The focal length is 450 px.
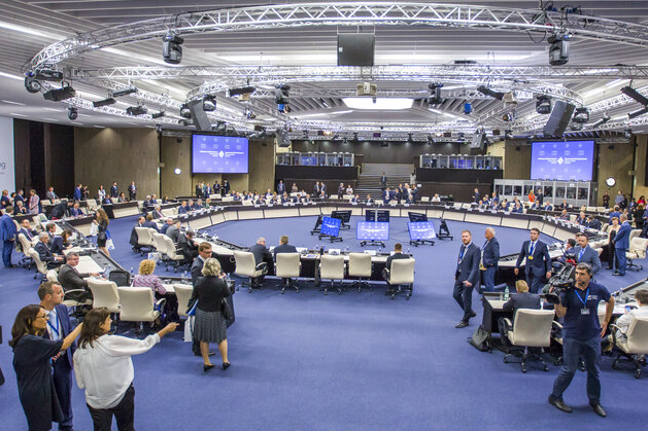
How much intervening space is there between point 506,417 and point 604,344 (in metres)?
2.49

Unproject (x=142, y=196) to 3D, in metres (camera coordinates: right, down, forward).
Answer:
(-10.81, -1.10, 26.39)

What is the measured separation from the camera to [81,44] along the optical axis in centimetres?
863

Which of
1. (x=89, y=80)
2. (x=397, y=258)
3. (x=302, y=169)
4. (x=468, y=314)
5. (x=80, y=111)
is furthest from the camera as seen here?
(x=302, y=169)

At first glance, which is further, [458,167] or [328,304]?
[458,167]

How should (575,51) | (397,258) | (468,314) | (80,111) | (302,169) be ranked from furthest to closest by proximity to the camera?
1. (302,169)
2. (80,111)
3. (575,51)
4. (397,258)
5. (468,314)

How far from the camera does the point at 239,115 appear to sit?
2399 centimetres

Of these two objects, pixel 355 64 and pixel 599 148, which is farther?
pixel 599 148

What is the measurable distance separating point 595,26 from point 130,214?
67.8ft

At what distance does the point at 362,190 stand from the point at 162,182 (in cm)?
1385

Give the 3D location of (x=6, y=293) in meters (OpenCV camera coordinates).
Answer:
(-6.26, 1.55, 8.64)

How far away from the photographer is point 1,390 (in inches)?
191

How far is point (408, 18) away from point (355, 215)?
16.7 metres

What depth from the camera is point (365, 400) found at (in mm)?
4839

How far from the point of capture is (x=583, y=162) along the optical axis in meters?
25.2

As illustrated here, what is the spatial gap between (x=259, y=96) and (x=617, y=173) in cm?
2266

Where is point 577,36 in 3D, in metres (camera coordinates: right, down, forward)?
(5.01, -3.55, 9.06)

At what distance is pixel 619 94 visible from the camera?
15768mm

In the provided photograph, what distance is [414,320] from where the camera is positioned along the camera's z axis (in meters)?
7.62

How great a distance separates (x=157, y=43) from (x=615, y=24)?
931 centimetres

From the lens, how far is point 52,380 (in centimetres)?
353

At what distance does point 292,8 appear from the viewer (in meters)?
7.87

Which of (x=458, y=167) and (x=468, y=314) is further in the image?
(x=458, y=167)
